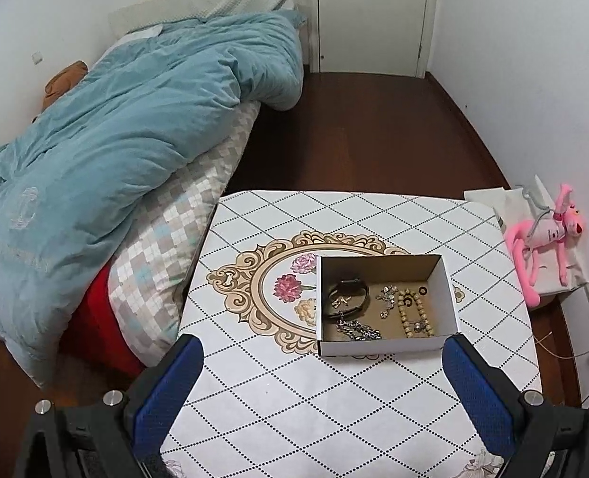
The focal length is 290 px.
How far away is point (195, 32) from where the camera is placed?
126.4 centimetres

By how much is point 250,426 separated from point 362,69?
7.842 feet

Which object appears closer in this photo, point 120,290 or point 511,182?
point 120,290

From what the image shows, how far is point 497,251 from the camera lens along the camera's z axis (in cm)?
44.1

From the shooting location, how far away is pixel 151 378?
78 mm

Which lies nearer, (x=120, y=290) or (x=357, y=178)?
(x=120, y=290)

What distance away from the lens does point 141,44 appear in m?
1.277

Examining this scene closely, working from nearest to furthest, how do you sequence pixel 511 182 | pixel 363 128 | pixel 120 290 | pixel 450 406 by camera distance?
pixel 450 406, pixel 120 290, pixel 511 182, pixel 363 128

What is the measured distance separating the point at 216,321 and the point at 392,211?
1.184 ft

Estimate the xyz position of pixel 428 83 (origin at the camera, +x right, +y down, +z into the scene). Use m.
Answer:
(1.051, -1.286, 1.928)

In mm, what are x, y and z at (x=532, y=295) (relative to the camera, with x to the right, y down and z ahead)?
(620, 143, 561)

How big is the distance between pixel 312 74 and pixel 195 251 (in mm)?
2054

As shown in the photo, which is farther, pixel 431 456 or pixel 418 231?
pixel 418 231

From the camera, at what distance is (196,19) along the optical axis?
1.559 metres

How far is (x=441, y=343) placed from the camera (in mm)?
329

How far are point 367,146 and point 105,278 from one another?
1297mm

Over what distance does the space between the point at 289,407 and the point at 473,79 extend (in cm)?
175.5

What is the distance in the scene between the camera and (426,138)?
141.1 centimetres

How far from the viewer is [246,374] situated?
1.195ft

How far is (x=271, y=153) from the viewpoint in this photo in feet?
4.571

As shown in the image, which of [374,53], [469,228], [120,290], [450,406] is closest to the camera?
[450,406]

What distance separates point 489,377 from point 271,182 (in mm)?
1240

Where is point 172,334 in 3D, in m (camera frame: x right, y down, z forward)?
(-0.205, 0.155, 0.434)
